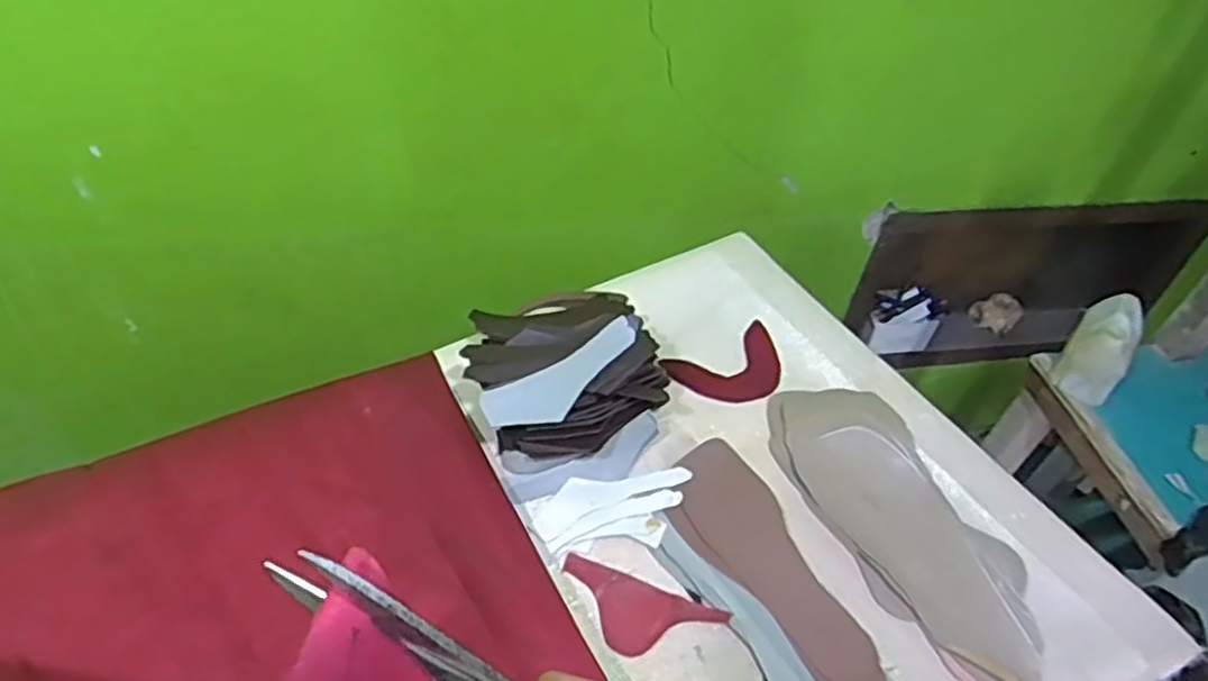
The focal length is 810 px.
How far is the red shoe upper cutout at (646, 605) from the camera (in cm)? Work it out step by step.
Endpoints: (565, 559), (728, 623)
True size ≈ 14.6 cm
Apparent size = √((728 - 565)² + (623 - 559)²) = 175 px
Distance from the camera = focal length × true size / apparent size = 810 × 14.6 / 175 = 67.6 cm
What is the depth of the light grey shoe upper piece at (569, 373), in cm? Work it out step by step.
Endpoints: (485, 420), (636, 338)
True size ≈ 15.3 cm
Apparent size = √((636 - 485)² + (420 - 338)²) = 172 px
Distance from the camera = focal length × true size / apparent size = 810 × 15.3 / 172 = 72.1 cm
